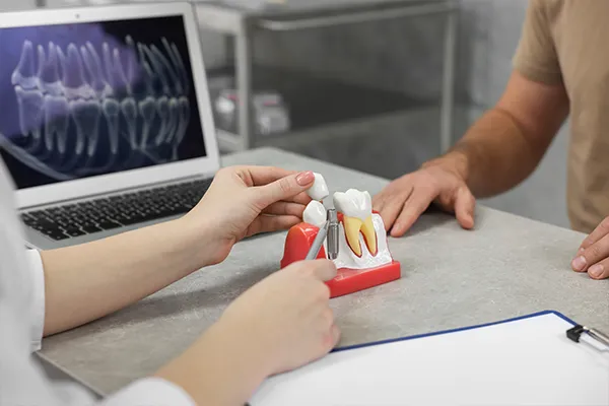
The camera depth at the laptop keyboard is 1.6 m.
The dental model seen at (352, 241) lies at roughly 1.3 m from the camera.
As the crow flies, the spot at pixel (539, 111) to the laptop keyboard seen at (117, 209) is 0.7 m.
The camera sees the spot at pixel (136, 55) at a depth of 1.7 m.
In camera coordinates, the spot at pixel (290, 345) has a depth of 1.2 m.
Straight-line distance, the spot at pixel (136, 55) to the dental model seen at (352, 241): 0.5 m.
